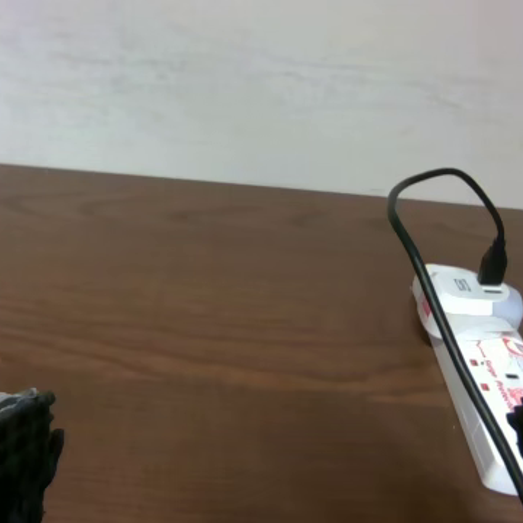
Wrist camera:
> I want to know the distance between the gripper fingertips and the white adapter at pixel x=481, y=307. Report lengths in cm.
30.7 cm
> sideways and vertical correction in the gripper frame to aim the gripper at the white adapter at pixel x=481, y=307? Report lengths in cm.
15.5 cm to the right; 11.1 cm down
